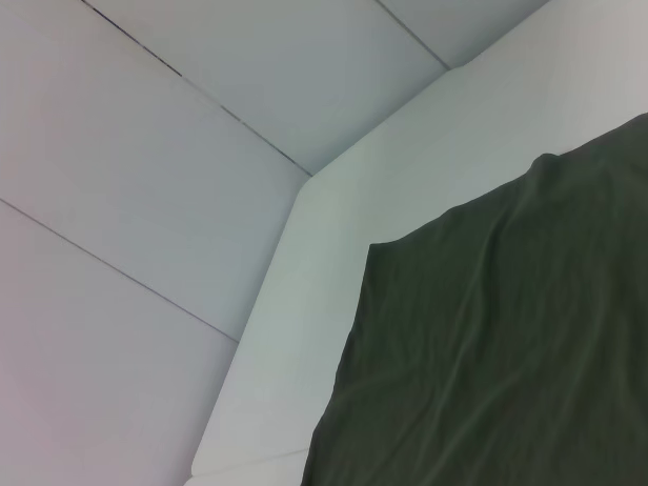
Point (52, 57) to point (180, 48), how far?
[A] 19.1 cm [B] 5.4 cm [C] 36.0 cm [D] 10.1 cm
[A] 19.1 cm
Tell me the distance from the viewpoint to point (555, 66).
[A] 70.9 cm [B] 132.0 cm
[A] 70.9 cm
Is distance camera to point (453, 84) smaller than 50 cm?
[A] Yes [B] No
[B] No
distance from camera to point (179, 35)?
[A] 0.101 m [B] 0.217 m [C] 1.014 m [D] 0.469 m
[C] 1.014 m
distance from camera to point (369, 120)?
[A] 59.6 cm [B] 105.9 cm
[B] 105.9 cm
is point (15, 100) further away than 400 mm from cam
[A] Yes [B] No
[A] Yes
